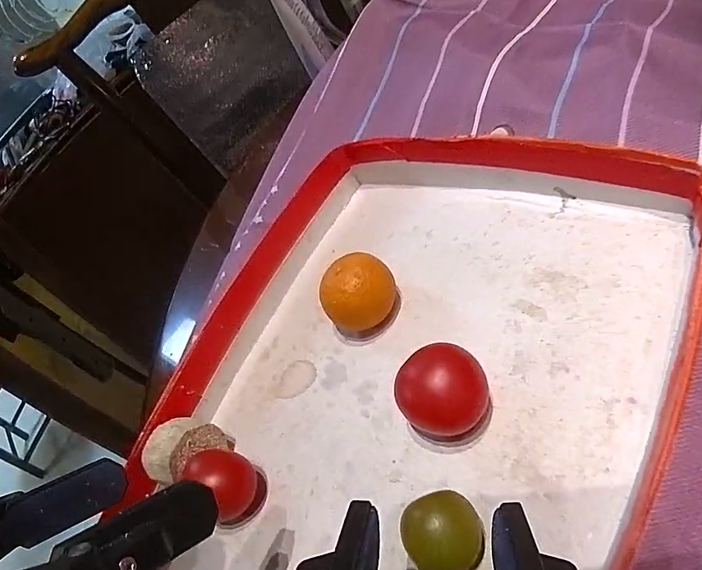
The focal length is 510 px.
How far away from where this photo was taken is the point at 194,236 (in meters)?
1.181

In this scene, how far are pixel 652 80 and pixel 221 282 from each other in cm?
28.4

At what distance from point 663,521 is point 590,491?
27 mm

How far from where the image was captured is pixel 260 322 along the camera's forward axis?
263mm

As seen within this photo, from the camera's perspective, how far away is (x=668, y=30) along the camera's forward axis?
0.842ft

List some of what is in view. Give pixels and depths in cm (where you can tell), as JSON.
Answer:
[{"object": "beige bread chunk", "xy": [180, 448], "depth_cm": 20.1}, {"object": "red-rimmed white tray", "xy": [697, 345]}, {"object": "green grape", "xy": [442, 534], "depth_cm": 13.3}, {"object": "red tomato", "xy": [442, 390], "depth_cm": 16.1}]

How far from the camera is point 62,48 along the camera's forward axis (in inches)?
20.03

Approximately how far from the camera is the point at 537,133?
256mm

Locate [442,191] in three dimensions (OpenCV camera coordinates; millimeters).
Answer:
(47, -51, 264)

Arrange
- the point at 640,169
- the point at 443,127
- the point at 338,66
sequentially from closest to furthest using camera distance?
the point at 640,169
the point at 443,127
the point at 338,66

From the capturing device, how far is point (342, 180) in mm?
294

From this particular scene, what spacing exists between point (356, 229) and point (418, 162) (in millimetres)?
50

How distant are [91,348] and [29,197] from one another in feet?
1.317

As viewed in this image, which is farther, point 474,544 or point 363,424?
point 363,424

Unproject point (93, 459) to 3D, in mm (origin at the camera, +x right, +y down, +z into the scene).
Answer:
(-944, 563, 1557)

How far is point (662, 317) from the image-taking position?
0.162 meters

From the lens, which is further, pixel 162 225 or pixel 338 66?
pixel 162 225

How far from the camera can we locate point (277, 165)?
0.360m
